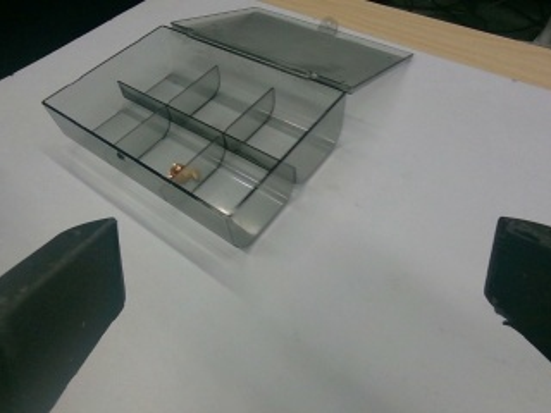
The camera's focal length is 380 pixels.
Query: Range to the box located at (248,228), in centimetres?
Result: 23.0 centimetres, roughly.
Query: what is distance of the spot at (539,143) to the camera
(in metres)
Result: I'd estimate 0.268 metres.
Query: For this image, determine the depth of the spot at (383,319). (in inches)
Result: The spot at (383,319) sits about 7.9 inches away.
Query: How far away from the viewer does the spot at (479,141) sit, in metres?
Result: About 0.273 metres.
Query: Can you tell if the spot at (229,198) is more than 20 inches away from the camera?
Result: no
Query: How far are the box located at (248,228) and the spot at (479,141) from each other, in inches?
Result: Around 7.1 inches.
